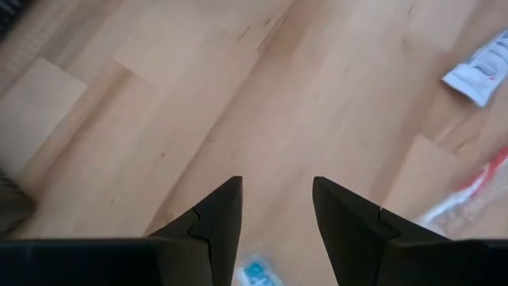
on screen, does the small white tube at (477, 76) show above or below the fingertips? above
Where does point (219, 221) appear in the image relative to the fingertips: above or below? below
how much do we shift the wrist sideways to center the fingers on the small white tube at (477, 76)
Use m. 0.165 metres to the right
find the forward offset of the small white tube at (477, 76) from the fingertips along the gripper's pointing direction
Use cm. approximately 11.2 centimetres
